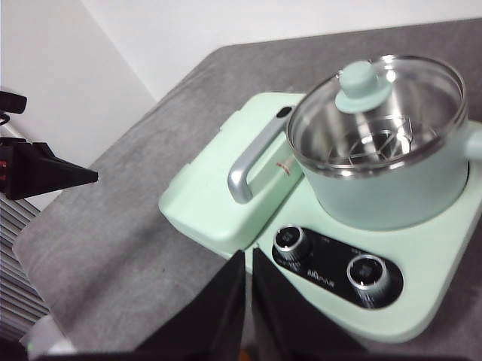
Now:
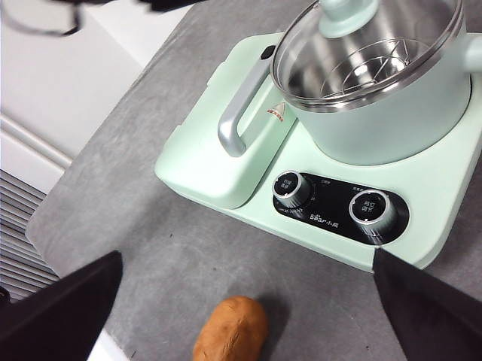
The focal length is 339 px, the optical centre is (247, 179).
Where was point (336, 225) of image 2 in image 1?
[332, 284]
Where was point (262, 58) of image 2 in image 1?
[278, 116]
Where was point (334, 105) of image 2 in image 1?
[341, 173]
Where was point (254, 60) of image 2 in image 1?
[269, 117]
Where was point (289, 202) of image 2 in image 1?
[288, 255]
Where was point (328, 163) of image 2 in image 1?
[329, 222]
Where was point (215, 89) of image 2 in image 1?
[227, 135]
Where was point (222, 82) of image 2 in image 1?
[235, 129]
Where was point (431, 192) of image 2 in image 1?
[425, 265]
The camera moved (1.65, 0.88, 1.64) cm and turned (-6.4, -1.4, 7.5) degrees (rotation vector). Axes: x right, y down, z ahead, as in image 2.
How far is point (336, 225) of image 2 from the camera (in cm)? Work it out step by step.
Match in image 1: (332, 284)
Lens distortion: small
Without the rotation = (332, 284) rotated by (6.4, 1.4, -7.5) degrees = (349, 232)
Parallax in x = 349 - 336 = 13 px
Pixels from centre = 349 - 247 = 102 px
Depth = (focal length * move right - pixels from centre * move ahead) / parallax = (339 * 1.65 - 102 * 1.64) / 13 = (559.35 - 167.28) / 13 = 392.07 / 13 = 30.2 cm
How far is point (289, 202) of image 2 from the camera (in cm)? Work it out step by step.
Match in image 1: (288, 255)
Lens distortion: small
Without the rotation = (288, 255) rotated by (6.4, 1.4, -7.5) degrees = (303, 210)
Parallax in x = 303 - 289 = 14 px
Pixels from centre = 303 - 247 = 56 px
Depth = (focal length * move right - pixels from centre * move ahead) / parallax = (339 * 1.65 - 56 * 1.64) / 14 = (559.35 - 91.84) / 14 = 467.51 / 14 = 33.4 cm
